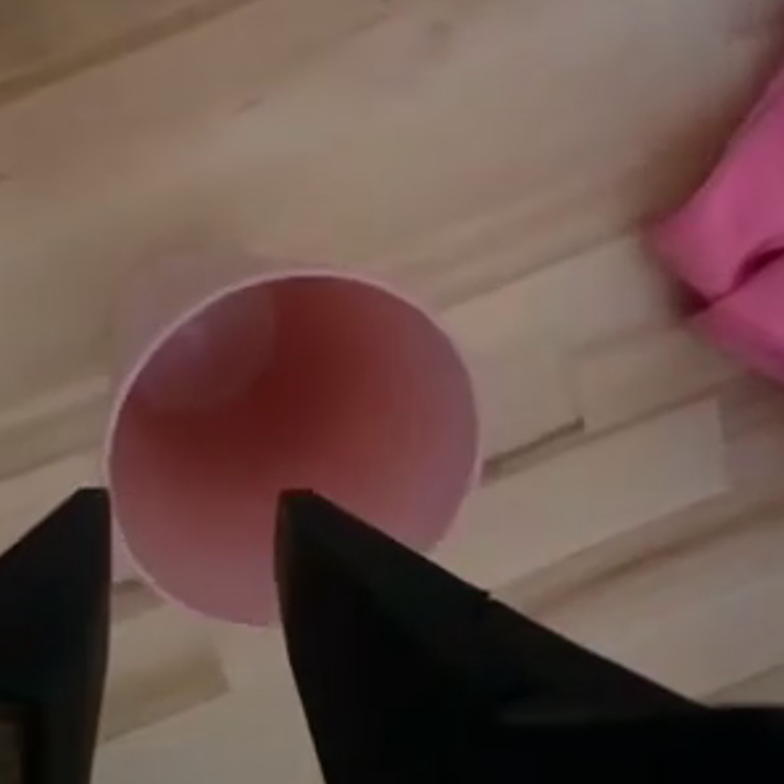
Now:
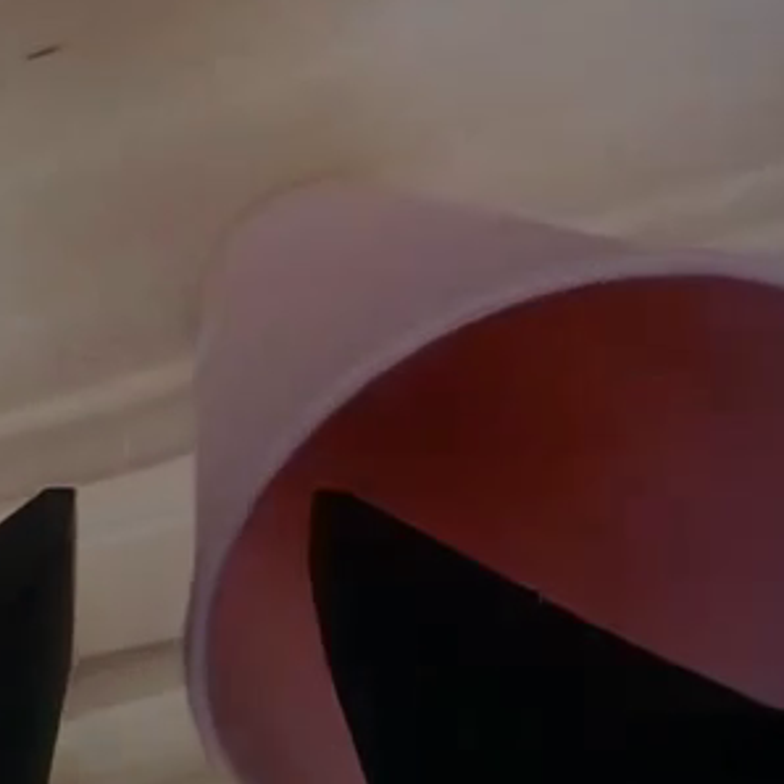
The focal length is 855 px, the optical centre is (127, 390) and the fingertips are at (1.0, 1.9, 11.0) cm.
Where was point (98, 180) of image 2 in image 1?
[39, 256]
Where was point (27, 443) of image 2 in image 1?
out of view
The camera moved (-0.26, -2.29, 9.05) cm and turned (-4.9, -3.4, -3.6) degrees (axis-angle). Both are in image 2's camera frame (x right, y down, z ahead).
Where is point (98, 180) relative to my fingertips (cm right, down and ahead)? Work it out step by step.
In image 1: (39, 256)
Lens distortion: small
Corrected for the turn = (39, 256) rotated by (4.9, 3.4, 3.6) degrees = (100, 177)
Shift in y = 177 - 180 = -3 px, too small to triangulate
Estimated depth ≈ 17.7 cm
Right of the camera = (x - centre x) * depth / focal length = (98 - 127) * 17.7 / 855 = -0.6 cm
Down from the camera = (y - centre y) * depth / focal length = (180 - 390) * 17.7 / 855 = -4.3 cm
From the fingertips = (right, down, depth) - fingertips = (-0.6, -4.3, 17.7) - (1.0, 1.9, 11.0) = (-1.6, -6.2, 6.7) cm
Between the fingers? no
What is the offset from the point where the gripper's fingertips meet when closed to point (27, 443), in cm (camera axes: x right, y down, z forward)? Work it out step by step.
In image 1: out of view, so can't triangulate
Estimated depth ≈ 20.0 cm
Right of the camera = (x - centre x) * depth / focal length = (27 - 127) * 20.0 / 855 = -2.3 cm
Down from the camera = (y - centre y) * depth / focal length = (443 - 390) * 20.0 / 855 = 1.2 cm
From the fingertips = (right, down, depth) - fingertips = (-2.3, 1.2, 20.0) - (1.0, 1.9, 11.0) = (-3.3, -0.7, 9.0) cm
Between the fingers? no
